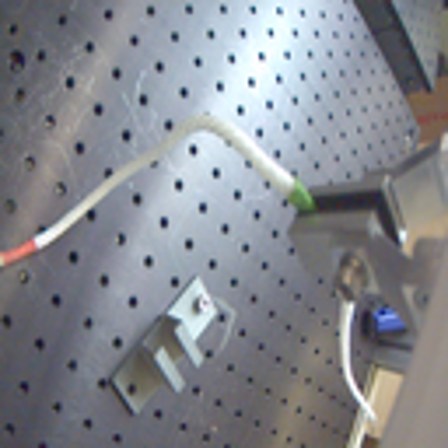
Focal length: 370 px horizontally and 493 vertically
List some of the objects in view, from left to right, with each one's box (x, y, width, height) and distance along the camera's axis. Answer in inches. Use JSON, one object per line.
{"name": "silver metal bracket", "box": [112, 276, 105, 137], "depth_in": 10.2}
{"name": "brown cardboard box", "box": [410, 77, 38, 67], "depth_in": 42.5}

